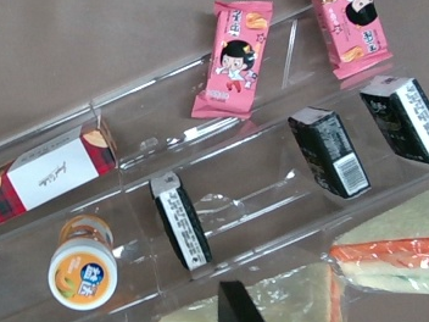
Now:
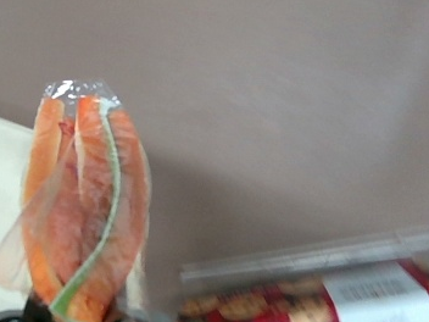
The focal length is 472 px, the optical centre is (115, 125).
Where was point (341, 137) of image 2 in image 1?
[22, 17]
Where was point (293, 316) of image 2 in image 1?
out of view
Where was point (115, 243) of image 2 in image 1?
out of view
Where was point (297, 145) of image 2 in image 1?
out of view
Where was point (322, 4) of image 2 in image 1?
out of view
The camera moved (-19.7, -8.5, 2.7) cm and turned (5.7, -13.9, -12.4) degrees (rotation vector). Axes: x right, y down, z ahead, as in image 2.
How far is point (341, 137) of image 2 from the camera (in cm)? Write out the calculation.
Same point in image 1: (22, 17)
Lens distortion: small
Corrected for the turn = (22, 17) rotated by (-5.7, 13.9, 12.4) degrees = (157, 62)
Parallax in x = 157 − 341 = -184 px
Pixels from centre = 157 − 115 = 42 px
Depth = (focal length × move right − pixels from centre × move ahead) ÷ parallax = (472 × (-19.7) − 42 × 2.7) ÷ (-184) = (-9298.4 − 113.4) ÷ (-184) = -9411.8 ÷ (-184) = 51.2 cm
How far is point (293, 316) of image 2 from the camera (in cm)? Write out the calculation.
Same point in image 1: out of view, so can't triangulate
Depth by eye ≈ 41.2 cm
